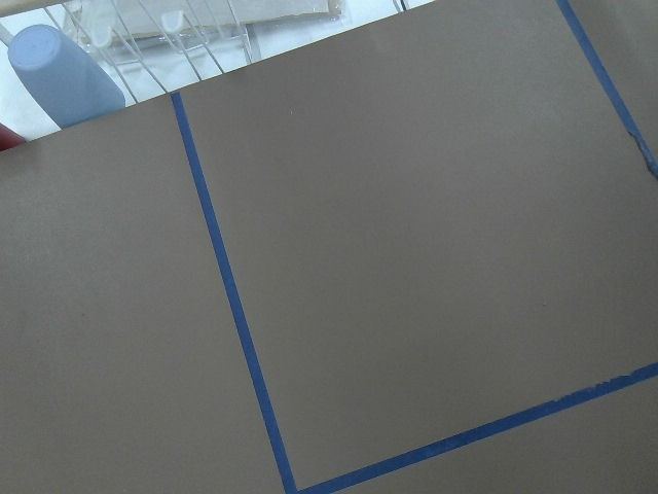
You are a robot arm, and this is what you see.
Q: Does the camera see the spot at (124,470) at a greater distance than the spot at (286,19)? Return JSON.
A: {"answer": false}
Q: Camera-to-spot at (538,433) range? Answer in cm. Roughly is fine. Return JSON.
A: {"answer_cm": 40}
Q: The spot at (61,67) is how far from the camera? Answer in cm. Roughly is fine. Return JSON.
A: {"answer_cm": 45}
Q: what depth is the spot at (42,95) at
Answer in cm. Roughly is fine. Return JSON.
A: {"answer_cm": 46}
